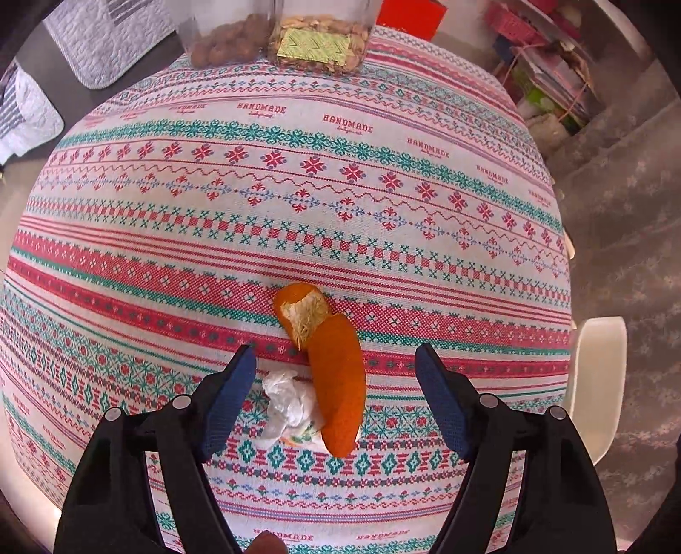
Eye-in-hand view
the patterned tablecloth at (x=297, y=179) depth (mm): 165
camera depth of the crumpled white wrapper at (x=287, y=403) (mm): 117
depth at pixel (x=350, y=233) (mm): 163
